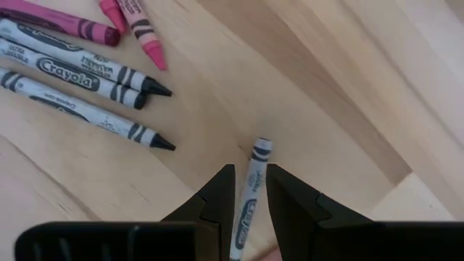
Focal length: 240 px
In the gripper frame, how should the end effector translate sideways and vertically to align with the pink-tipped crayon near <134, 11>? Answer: 5.4 cm to the left / 7.0 cm up
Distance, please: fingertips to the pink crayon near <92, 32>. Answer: 9.7 cm
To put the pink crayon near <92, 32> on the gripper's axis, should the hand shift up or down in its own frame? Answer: up
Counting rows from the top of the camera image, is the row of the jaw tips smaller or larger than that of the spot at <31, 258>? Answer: smaller
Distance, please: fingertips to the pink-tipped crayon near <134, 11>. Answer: 9.1 cm
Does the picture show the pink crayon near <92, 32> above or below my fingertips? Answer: above
